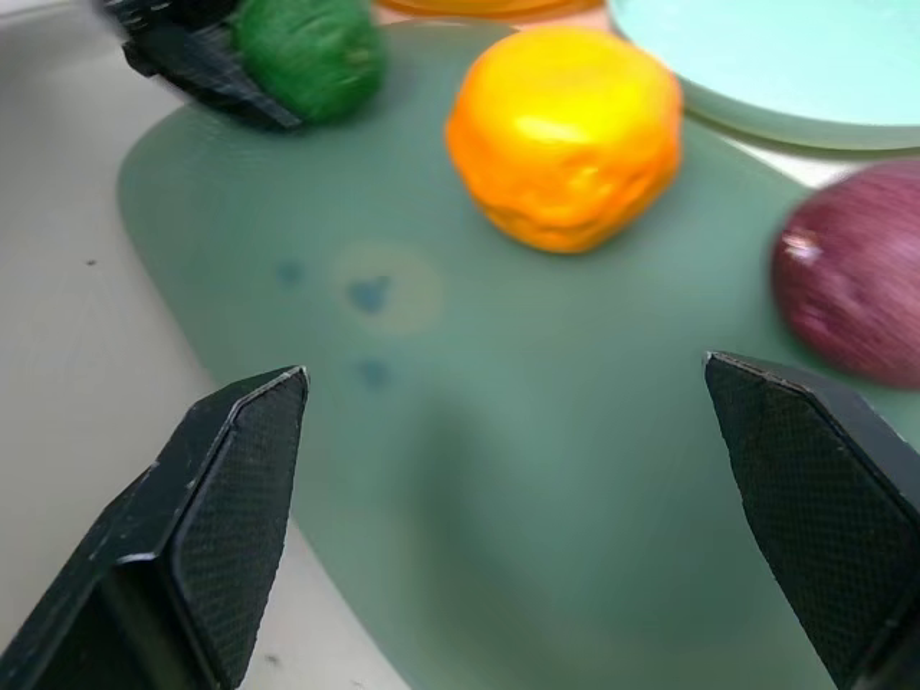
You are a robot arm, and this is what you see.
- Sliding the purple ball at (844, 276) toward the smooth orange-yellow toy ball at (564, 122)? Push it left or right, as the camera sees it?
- Left
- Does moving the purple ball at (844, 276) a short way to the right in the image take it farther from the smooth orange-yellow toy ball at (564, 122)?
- Yes
